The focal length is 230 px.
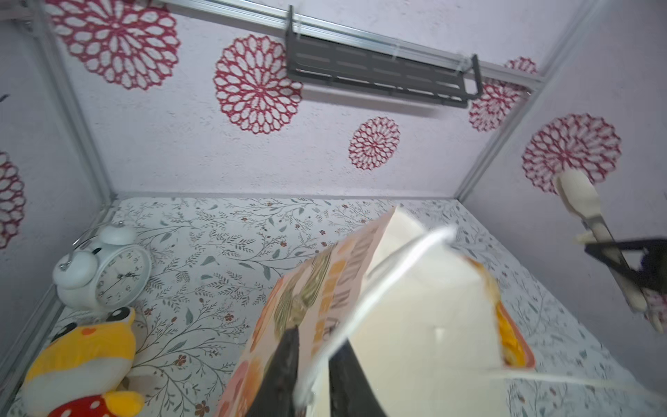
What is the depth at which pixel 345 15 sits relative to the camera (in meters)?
0.51

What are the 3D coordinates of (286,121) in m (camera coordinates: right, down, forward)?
(-0.073, -0.214, 0.629)

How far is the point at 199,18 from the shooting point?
46.2 centimetres

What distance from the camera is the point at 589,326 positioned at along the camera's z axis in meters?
0.62

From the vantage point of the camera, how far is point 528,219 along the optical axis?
0.76 m

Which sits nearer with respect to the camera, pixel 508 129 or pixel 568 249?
pixel 568 249

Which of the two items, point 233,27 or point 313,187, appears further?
point 313,187

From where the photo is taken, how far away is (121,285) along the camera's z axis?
394 mm

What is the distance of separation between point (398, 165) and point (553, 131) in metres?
0.44

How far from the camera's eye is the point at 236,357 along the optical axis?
38.9 cm

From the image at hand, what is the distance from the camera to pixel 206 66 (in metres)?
0.51

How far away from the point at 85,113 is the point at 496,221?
1.23 meters

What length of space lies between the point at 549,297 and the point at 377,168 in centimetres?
57.2

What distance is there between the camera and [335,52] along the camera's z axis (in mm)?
505

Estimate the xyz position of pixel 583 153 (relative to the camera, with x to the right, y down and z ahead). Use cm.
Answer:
(73.4, -13.4, 63.6)

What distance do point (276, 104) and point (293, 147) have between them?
0.397 feet

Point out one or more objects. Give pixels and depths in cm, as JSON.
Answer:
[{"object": "yellow plush toy", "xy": [83, 353], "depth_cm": 28.9}, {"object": "white alarm clock", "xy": [105, 267], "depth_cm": 34.7}]

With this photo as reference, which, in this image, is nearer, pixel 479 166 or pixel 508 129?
pixel 508 129
